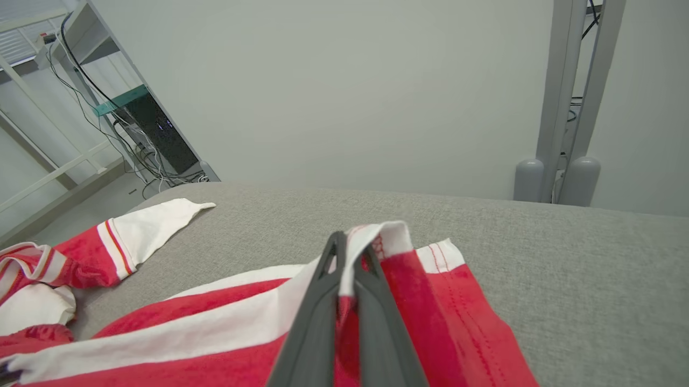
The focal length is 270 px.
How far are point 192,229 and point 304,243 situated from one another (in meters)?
0.164

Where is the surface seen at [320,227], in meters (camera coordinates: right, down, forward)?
(-0.021, 0.011, 0.225)

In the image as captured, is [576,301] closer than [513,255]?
Yes

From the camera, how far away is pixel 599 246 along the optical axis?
0.137 m

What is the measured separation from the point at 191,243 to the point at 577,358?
0.309 m

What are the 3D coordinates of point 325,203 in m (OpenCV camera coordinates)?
(-0.019, -0.011, 0.256)

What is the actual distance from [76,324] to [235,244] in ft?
0.497

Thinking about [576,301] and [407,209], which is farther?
[407,209]

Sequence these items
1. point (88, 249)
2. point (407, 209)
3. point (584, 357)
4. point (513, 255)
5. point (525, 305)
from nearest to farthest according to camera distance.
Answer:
point (584, 357) < point (525, 305) < point (513, 255) < point (407, 209) < point (88, 249)

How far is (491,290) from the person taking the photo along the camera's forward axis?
0.134 metres

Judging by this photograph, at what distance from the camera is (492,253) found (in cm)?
15.3

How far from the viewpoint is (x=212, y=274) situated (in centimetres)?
22.1

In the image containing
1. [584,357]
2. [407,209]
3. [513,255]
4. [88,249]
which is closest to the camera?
[584,357]

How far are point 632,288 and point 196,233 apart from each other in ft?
1.127

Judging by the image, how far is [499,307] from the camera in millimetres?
127

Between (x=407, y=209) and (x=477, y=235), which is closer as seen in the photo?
(x=477, y=235)

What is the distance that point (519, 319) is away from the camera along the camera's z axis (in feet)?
0.393

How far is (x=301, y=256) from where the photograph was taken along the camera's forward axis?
0.201m

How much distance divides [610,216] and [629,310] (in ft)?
0.224

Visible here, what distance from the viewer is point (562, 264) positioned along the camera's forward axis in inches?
5.29

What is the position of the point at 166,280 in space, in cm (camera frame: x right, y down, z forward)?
(-16.0, 5.9, 23.5)

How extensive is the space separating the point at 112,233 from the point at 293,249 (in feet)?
0.700

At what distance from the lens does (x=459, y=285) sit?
0.470 feet
